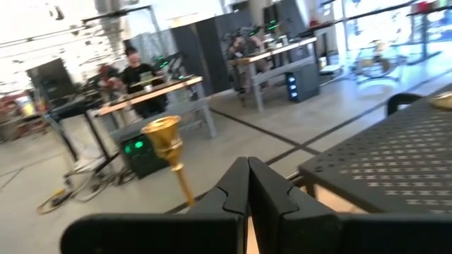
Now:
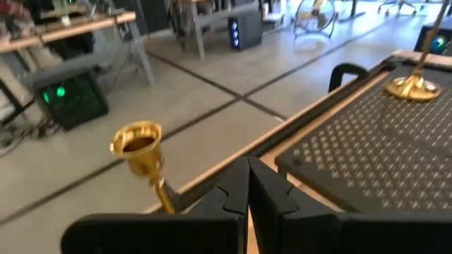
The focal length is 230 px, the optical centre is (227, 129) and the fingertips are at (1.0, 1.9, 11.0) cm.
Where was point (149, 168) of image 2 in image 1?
[167, 143]
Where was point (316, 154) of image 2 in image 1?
[353, 167]
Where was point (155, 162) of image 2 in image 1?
[171, 138]
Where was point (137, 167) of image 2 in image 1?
[157, 142]
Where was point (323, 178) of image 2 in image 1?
[356, 188]
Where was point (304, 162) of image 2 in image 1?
[334, 171]
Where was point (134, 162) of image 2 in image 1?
[154, 135]
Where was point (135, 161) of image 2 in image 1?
[154, 134]
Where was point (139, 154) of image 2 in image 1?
[158, 129]
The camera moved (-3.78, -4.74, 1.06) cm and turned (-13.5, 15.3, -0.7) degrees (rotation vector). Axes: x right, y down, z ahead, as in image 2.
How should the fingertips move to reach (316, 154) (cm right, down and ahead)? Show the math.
Match in image 1: (353, 167)
Lens distortion: small
Corrected for the turn = (353, 167) rotated by (13.5, -15.3, 0.7) degrees = (281, 112)
Parallax in y = 112 - 154 = -42 px
Pixels from centre = 112 - 129 = -17 px
Depth = (focal length * move down - pixels from centre * move ahead) / parallax = (230 * (-4.74) - (-17) * 1.06) / (-42) = (-1090.2 - (-18.02)) / (-42) = -1072.18 / (-42) = 25.5 cm
Right of the camera = (x - centre x) * depth / focal length = (316 - 227) * 25.5 / 230 = 9.9 cm
Down from the camera = (y - centre y) * depth / focal length = (154 - 129) * 25.5 / 230 = 2.8 cm
Offset = (right, down, depth) - fingertips = (9.9, 2.8, 25.5) - (1.0, 1.9, 11.0) = (8.9, 0.9, 14.5) cm
Would the fingertips close on that exact spot? no
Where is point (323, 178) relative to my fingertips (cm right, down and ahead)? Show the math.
Match in image 1: (356, 188)
Lens distortion: small
Corrected for the turn = (356, 188) rotated by (13.5, -15.3, 0.7) degrees = (281, 130)
Parallax in y = 130 - 178 = -48 px
Pixels from centre = 130 - 129 = 1 px
Depth = (focal length * move down - pixels from centre * move ahead) / parallax = (230 * (-4.74) - 1 * 1.06) / (-48) = (-1090.2 - 1.06) / (-48) = -1091.26 / (-48) = 22.7 cm
Right of the camera = (x - centre x) * depth / focal length = (323 - 227) * 22.7 / 230 = 9.5 cm
Down from the camera = (y - centre y) * depth / focal length = (178 - 129) * 22.7 / 230 = 4.8 cm
Offset = (right, down, depth) - fingertips = (9.5, 4.8, 22.7) - (1.0, 1.9, 11.0) = (8.5, 2.9, 11.7) cm
Would the fingertips close on that exact spot? no
